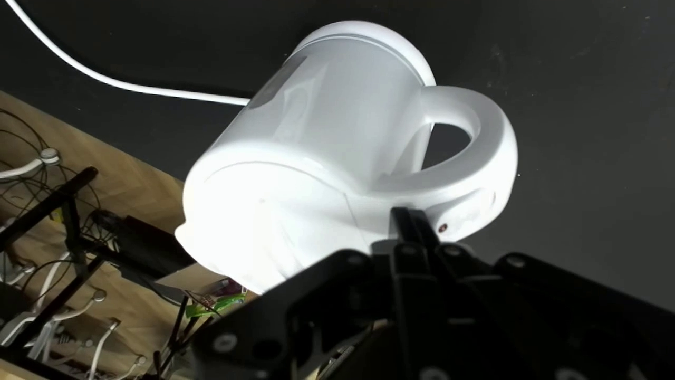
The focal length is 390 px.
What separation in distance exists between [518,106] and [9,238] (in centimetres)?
177.9

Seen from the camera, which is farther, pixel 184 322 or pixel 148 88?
pixel 184 322

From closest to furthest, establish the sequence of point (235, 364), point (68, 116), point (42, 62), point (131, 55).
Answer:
point (235, 364)
point (131, 55)
point (42, 62)
point (68, 116)

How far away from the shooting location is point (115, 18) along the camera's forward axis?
354 mm

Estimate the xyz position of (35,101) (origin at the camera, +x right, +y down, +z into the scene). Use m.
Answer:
(-0.352, -0.105, 0.449)

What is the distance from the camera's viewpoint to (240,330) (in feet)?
0.293

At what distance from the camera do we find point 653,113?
0.283 meters

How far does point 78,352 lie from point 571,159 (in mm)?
3921

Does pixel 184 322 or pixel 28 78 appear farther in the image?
pixel 184 322

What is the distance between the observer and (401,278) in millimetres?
104

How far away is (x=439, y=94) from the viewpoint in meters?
0.251

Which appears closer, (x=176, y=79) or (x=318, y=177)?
(x=318, y=177)

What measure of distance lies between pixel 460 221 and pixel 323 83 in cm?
11.3

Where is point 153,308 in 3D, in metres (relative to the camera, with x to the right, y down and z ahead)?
(-1.172, 0.734, 2.443)

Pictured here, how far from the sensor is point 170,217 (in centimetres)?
179.9

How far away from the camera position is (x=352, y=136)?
19.6 centimetres

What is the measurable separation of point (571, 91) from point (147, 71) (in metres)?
0.375

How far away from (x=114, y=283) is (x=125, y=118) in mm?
2333

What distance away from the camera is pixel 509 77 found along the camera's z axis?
0.294m

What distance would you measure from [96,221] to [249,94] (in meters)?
1.896

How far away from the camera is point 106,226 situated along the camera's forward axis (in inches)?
74.02

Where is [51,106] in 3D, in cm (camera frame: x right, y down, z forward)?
(-33.2, -9.8, 44.7)

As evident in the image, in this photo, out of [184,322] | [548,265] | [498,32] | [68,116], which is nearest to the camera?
[548,265]
